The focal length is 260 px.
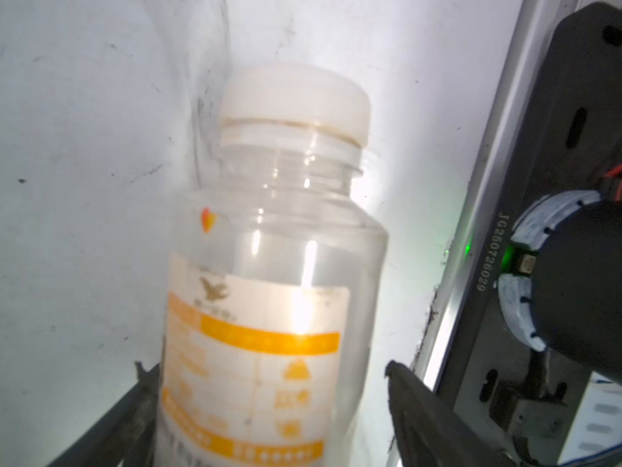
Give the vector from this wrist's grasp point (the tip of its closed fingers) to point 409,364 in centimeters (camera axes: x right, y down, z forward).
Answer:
(5.6, 0.8, 3.5)

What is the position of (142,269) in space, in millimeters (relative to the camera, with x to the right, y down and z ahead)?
(-65, 13, 95)

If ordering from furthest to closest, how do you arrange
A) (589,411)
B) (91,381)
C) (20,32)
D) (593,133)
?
(589,411) > (593,133) > (91,381) > (20,32)

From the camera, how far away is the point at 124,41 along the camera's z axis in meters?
0.083

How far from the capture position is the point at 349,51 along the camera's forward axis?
102 mm

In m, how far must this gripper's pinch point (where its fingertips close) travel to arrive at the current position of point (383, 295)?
0.054

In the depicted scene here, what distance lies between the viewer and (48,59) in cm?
7.9

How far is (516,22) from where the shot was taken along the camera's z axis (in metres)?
0.118

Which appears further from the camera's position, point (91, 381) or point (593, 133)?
point (593, 133)

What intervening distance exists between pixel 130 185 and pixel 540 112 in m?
0.167

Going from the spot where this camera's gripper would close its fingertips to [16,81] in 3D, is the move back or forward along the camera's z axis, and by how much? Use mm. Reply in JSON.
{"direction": "back", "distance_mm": 18}

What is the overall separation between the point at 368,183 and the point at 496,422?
0.389 ft

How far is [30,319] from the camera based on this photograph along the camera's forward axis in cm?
8.8

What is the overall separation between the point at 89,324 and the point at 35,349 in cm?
2.2

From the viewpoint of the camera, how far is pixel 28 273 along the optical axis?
0.086 metres

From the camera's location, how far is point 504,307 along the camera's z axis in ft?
0.401

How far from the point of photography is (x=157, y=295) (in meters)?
0.098

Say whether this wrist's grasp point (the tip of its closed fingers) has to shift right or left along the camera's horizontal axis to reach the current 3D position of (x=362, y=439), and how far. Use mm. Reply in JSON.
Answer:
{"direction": "right", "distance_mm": 34}

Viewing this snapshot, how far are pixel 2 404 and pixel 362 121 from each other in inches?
6.88

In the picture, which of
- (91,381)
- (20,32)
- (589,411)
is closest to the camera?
(20,32)

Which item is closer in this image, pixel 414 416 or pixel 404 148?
pixel 414 416

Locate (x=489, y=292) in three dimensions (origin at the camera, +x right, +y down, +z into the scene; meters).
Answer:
(0.077, 0.024, 0.124)

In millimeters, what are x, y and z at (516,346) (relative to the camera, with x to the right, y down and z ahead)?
(92, 48, 130)

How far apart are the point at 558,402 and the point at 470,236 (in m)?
0.082

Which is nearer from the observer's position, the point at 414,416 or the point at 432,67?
the point at 414,416

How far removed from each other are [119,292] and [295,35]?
0.113 metres

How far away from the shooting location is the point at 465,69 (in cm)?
11.4
